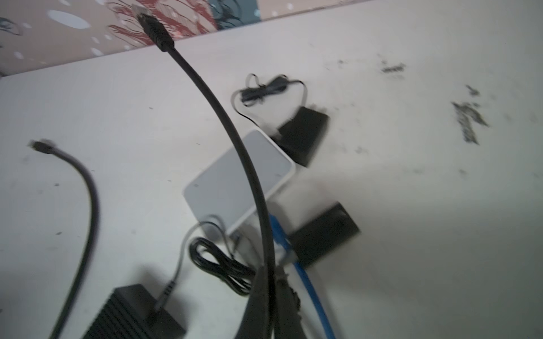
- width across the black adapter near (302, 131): 4.1 cm
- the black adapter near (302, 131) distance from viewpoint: 19.1 cm
